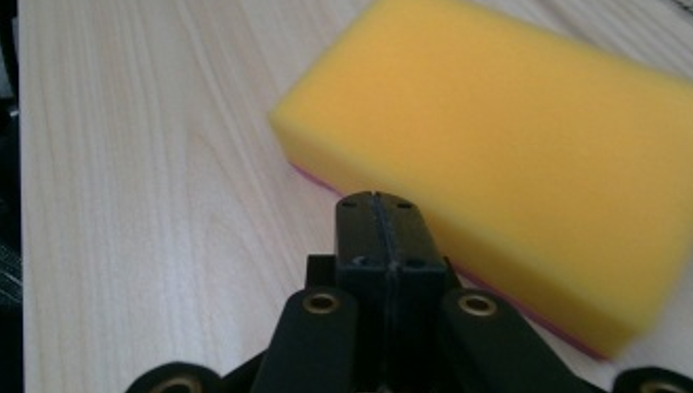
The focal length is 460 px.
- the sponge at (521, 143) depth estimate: 5 inches
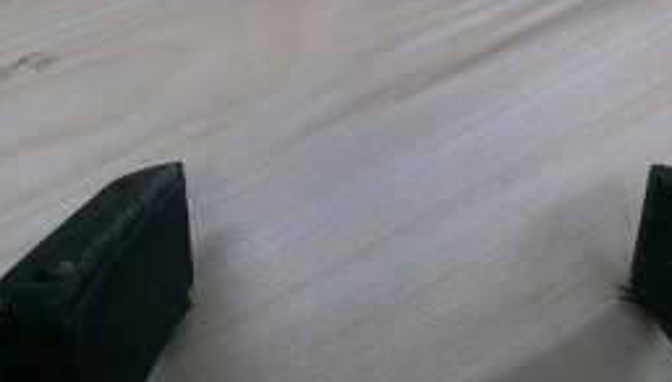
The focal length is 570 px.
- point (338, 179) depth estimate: 6 inches
